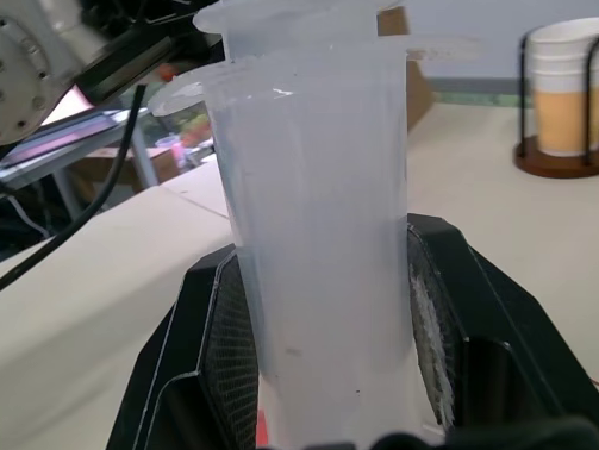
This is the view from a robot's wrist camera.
(1) camera to the point seen at (x=572, y=164) distance pls
[mm] Number only.
Solution: 451
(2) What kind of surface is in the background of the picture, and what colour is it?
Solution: A pale, off-white tabletop
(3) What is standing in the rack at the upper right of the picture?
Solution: It is a stack of white and tan paper cups.
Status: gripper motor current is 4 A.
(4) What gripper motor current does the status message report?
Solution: 4 A
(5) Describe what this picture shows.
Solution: A black gripper holds a translucent, whitish plastic container with a flared rim above a pale table, with paper cups in a rack and some equipment in the background.
